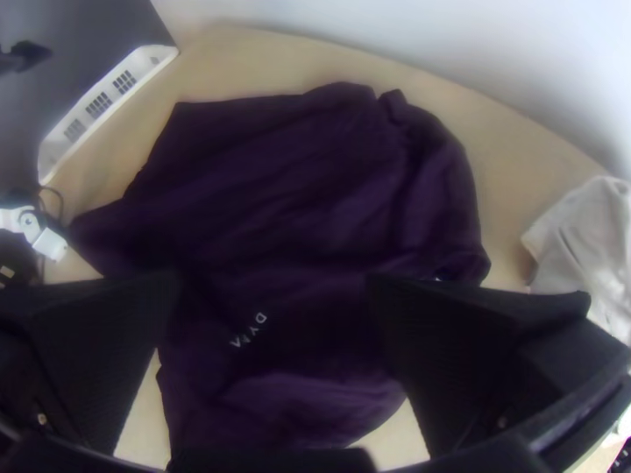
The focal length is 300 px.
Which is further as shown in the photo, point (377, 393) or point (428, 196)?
point (428, 196)

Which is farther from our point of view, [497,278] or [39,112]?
[39,112]

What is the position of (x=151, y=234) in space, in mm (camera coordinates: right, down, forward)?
(-234, 2, 387)

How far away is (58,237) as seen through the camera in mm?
416

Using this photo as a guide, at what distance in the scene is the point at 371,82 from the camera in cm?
44.4

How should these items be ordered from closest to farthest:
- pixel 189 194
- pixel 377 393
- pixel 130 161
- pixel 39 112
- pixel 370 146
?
pixel 377 393
pixel 370 146
pixel 189 194
pixel 130 161
pixel 39 112

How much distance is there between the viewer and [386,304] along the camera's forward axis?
0.310 feet

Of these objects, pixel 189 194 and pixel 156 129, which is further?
pixel 156 129

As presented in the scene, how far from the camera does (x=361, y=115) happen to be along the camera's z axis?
1.163 ft

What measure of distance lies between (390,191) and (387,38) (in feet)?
1.459

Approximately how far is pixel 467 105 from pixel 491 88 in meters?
0.176

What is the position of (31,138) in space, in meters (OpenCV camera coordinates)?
(-1.169, -0.370, 0.775)

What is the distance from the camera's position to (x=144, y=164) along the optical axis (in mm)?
474

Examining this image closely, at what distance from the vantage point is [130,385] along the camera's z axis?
0.223 ft

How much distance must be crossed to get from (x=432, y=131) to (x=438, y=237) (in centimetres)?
12.1

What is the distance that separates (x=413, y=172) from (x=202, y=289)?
276 mm

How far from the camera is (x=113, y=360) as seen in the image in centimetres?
6.1

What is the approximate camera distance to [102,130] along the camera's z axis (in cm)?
58.3

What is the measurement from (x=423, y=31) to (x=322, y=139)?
0.356 m

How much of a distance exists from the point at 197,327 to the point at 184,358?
41 millimetres

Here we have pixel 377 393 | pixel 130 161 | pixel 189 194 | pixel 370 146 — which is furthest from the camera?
pixel 130 161

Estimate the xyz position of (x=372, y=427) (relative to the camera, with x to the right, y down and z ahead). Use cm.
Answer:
(6.0, 18.4, 24.2)

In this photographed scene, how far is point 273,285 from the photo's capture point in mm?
321
